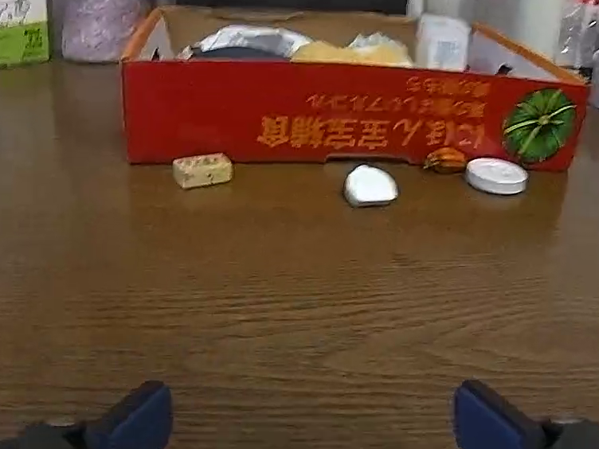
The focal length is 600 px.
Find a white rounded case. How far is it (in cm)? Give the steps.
Location: (371, 185)
Edge pixels: (343, 185), (397, 185)
Span in the image = 397 - 343 = 54 px
Actual span ≈ 3.2 cm
Distance = focal length × actual span / span in the image = 600 × 3.2 / 54 = 35.6 cm
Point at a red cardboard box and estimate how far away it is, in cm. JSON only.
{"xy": [319, 126], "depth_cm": 37.7}
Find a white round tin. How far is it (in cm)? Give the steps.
Location: (496, 175)
Edge pixels: (465, 170), (526, 183)
Span in the image = √((526 - 465)² + (183 - 170)²) = 62 px
Actual span ≈ 4.2 cm
Distance = focal length × actual span / span in the image = 600 × 4.2 / 62 = 40.6 cm
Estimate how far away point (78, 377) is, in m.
0.209
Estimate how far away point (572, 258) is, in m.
0.312
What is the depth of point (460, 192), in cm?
37.4
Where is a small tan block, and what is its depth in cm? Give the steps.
Location: (204, 171)
Edge pixels: (173, 175), (232, 167)
Span in the image = √((232 - 173)² + (175 - 167)²) = 60 px
Actual span ≈ 3.6 cm
Distance = focal length × actual span / span in the image = 600 × 3.6 / 60 = 36.0 cm
